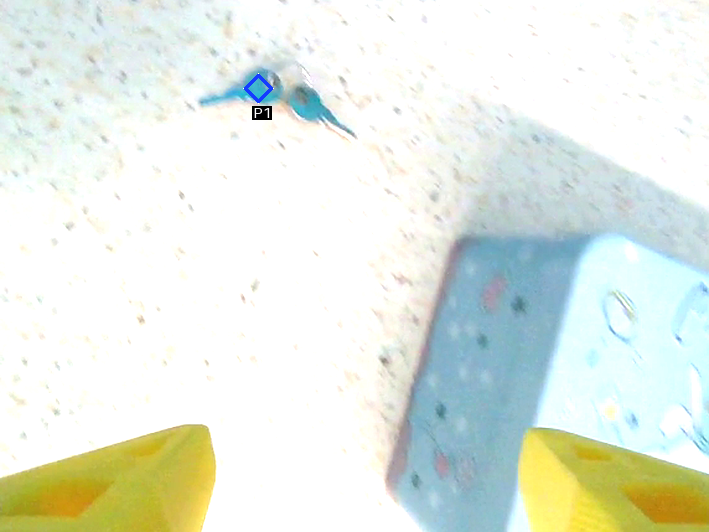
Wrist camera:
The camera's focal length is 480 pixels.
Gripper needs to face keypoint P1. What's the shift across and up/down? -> 1.6in to the left, 2.1in up
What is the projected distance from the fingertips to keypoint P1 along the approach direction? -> about 4.7in
